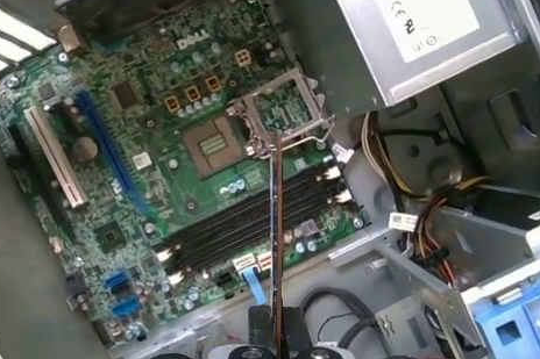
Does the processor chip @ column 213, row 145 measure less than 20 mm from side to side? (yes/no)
No
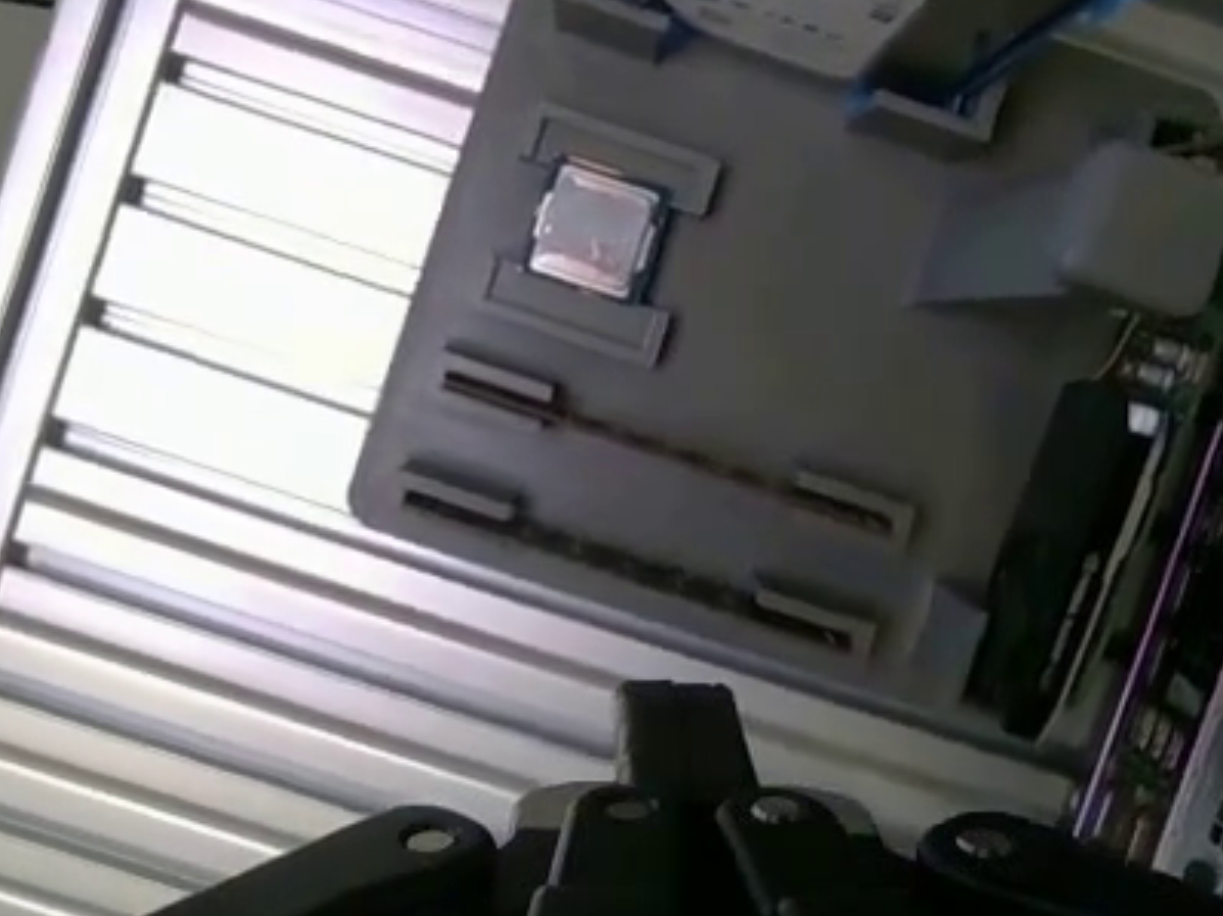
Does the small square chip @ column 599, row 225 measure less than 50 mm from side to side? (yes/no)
Yes
